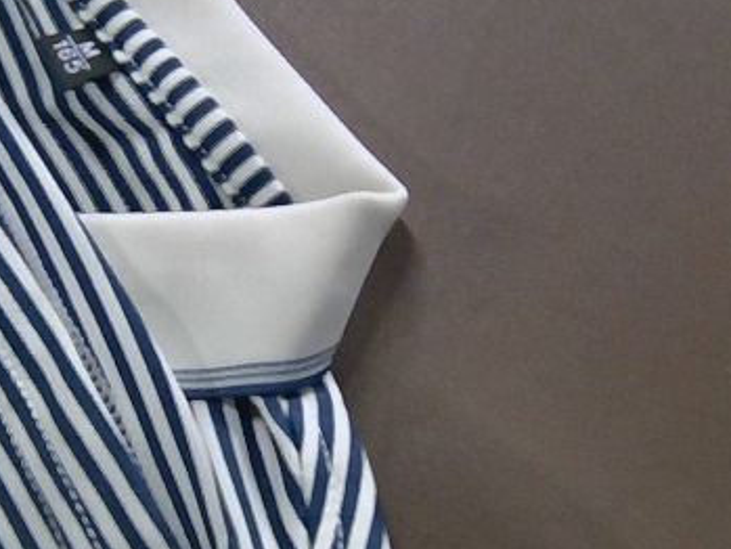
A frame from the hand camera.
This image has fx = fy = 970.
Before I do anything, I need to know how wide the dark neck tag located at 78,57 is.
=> 14 mm
